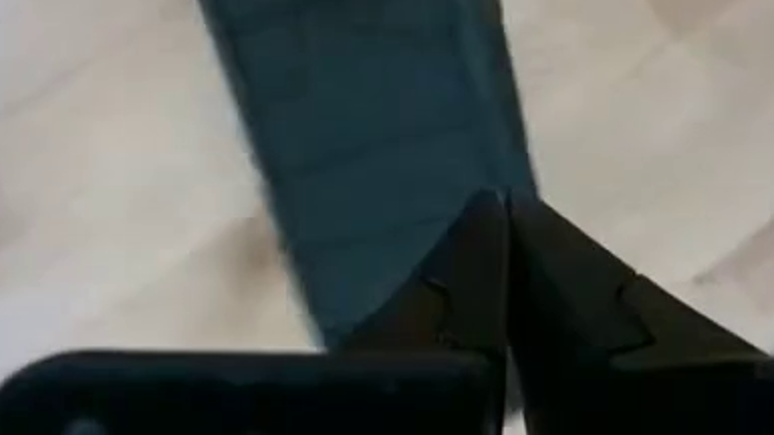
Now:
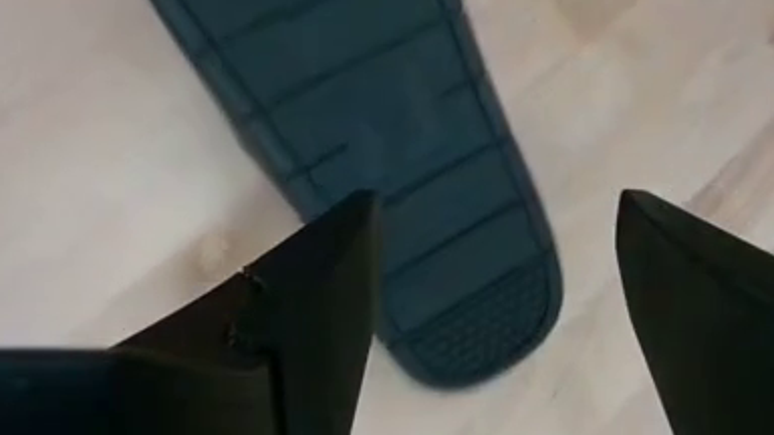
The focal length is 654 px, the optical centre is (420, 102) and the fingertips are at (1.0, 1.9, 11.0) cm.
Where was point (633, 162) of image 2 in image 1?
[712, 169]
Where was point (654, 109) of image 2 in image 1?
[743, 116]
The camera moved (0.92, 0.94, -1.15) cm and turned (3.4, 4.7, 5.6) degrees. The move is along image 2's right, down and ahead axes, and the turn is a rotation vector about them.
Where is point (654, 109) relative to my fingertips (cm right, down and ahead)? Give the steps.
Same point in image 1: (743, 116)
Lens distortion: small
With the camera's turn undone = (743, 116) rotated by (-3.4, -4.7, -5.6) degrees = (681, 126)
Parallax in x = 681 - 654 = 27 px
Pixels from centre = 681 - 420 = 261 px
Depth = (focal length × move right - pixels from centre × move ahead) / parallax = (654 × 0.92 - 261 × (-1.15)) / 27 = (601.68 - (-300.15)) / 27 = 901.83 / 27 = 33.4 cm
Right of the camera = (x - centre x) × depth / focal length = (654 - 420) × 33.4 / 654 = 12.0 cm
Down from the camera = (y - centre y) × depth / focal length = (109 - 102) × 33.4 / 654 = 0.4 cm
From the fingertips = (right, down, depth) - fingertips = (12.0, 0.4, 33.4) - (1.0, 1.9, 11.0) = (11.0, -1.5, 22.4) cm
If I closed now, would that point be between the fingertips? no
